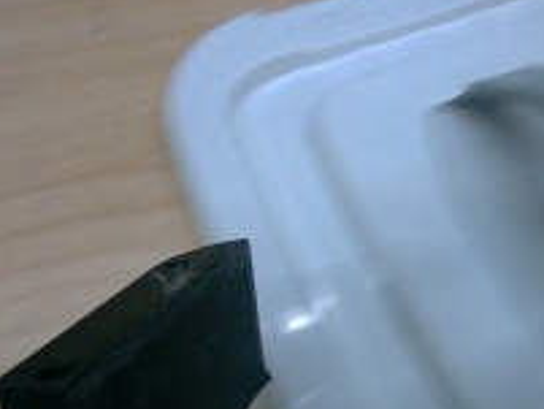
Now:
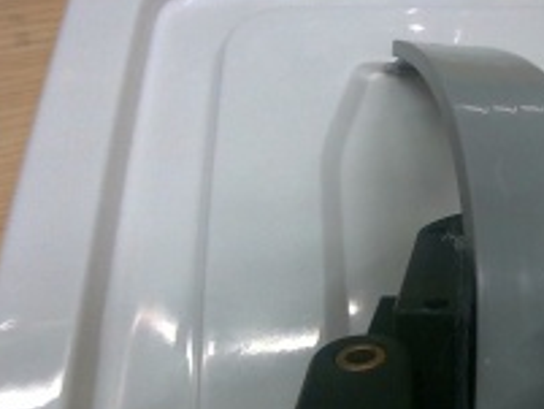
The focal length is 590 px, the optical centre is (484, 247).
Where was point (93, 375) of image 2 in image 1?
hidden
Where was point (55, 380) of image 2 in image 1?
hidden
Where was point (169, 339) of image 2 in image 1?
hidden
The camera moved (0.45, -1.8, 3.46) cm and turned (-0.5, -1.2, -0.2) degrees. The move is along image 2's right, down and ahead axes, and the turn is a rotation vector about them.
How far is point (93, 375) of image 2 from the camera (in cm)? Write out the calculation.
In image 1: hidden, so can't triangulate
Depth ≈ 12.1 cm
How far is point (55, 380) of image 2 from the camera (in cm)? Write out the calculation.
In image 1: hidden, so can't triangulate
Depth ≈ 11.9 cm
